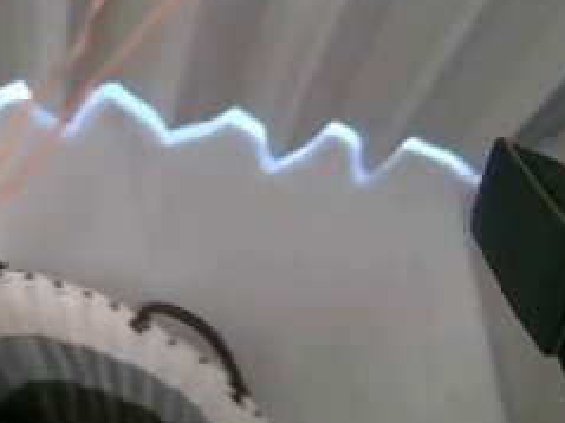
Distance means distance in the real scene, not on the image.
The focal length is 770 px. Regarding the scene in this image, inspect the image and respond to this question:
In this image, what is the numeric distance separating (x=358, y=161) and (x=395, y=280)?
0.812ft

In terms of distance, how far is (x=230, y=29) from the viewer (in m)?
1.26

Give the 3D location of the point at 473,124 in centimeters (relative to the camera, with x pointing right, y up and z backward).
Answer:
(34.7, 16.5, -151.9)

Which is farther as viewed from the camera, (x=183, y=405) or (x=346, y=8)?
(x=346, y=8)

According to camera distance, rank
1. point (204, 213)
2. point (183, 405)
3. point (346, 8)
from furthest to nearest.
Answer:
point (204, 213) → point (346, 8) → point (183, 405)

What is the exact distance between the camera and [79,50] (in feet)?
4.15

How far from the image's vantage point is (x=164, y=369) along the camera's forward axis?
869 millimetres

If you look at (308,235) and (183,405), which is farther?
(308,235)

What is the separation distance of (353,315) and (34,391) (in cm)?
59.1

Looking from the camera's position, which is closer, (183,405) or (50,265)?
(183,405)

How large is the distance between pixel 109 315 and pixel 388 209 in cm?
81.9

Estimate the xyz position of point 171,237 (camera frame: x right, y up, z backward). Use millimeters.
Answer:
(-203, -47, -1377)

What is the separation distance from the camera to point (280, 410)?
1.29 meters

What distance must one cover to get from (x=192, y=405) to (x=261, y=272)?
0.50 metres

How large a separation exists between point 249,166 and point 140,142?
213 millimetres

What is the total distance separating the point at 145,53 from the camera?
1.33m

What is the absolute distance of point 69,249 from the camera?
1313 mm

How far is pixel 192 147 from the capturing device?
1471mm

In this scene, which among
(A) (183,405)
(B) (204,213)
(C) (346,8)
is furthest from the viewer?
(B) (204,213)

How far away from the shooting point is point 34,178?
1354mm

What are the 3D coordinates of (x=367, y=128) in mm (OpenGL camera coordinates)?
(154, 159, -1518)

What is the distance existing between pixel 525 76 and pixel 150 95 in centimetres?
65.5

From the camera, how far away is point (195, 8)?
118.4 centimetres
